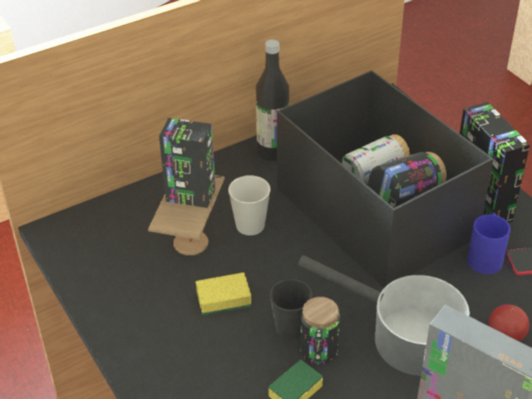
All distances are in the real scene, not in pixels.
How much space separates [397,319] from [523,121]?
86.08 inches

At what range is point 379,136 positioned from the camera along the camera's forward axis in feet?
7.24

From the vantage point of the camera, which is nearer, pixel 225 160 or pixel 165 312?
pixel 165 312

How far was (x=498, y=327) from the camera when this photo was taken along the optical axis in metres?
1.80

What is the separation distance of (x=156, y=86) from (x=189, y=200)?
28.6cm

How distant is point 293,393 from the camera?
67.51 inches

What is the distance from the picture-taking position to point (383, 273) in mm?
1920

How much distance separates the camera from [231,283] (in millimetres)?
1911

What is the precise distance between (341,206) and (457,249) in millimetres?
276

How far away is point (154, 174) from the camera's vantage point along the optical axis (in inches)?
87.04

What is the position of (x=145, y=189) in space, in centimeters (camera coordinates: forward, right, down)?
(217.2, -27.6, -2.2)

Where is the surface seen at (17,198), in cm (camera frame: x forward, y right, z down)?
(203.9, -53.2, -0.3)

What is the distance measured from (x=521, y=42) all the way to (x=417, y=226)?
2.34 m

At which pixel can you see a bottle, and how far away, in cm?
(270, 101), 212.8 cm

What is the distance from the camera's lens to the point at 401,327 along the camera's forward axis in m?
1.86

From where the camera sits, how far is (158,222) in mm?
1916

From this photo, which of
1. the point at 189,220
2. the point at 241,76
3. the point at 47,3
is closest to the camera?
the point at 189,220

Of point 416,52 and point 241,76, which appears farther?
point 416,52
